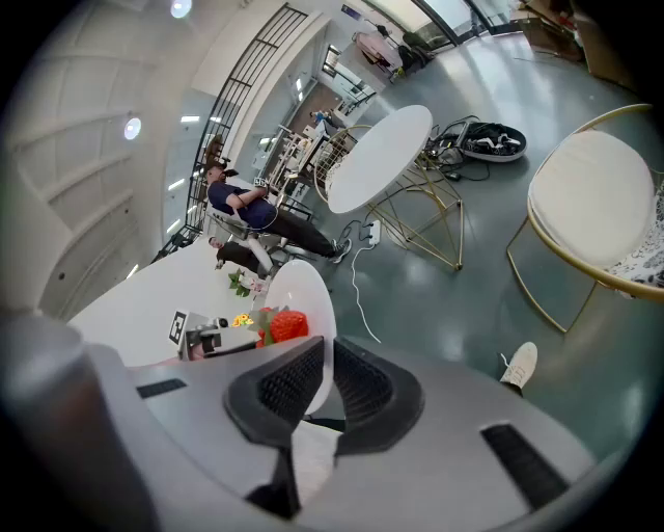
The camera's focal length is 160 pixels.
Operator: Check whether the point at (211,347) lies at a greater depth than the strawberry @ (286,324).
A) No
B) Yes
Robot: B) Yes
